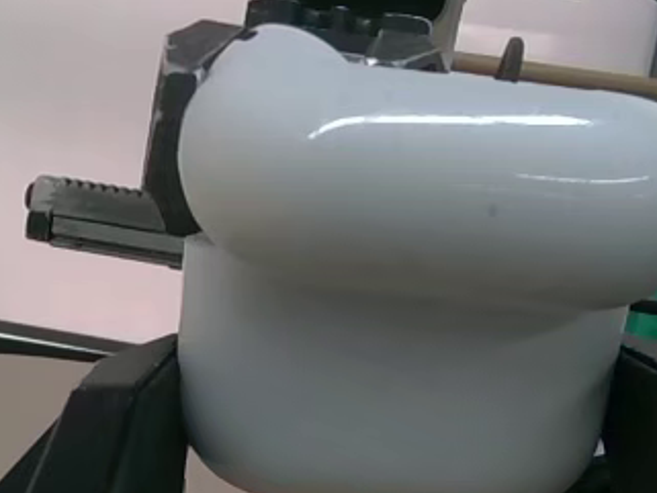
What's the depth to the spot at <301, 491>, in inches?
3.6 inches
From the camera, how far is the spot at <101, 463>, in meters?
0.069 meters
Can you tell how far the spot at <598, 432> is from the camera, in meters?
0.094 meters
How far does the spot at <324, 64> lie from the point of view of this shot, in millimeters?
78 millimeters
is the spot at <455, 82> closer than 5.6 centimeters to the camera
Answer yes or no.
no
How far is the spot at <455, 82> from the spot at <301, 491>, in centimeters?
4.9 centimeters
